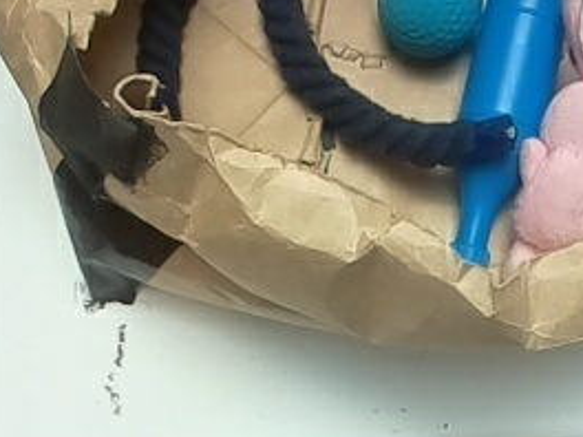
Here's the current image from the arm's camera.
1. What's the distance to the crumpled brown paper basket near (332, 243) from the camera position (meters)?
0.197 m
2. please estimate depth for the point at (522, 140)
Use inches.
11.6 in
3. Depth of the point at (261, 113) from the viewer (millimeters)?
325 mm
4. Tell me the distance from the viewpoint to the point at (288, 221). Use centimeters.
20.0 cm
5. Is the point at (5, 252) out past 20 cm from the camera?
yes
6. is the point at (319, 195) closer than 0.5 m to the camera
yes
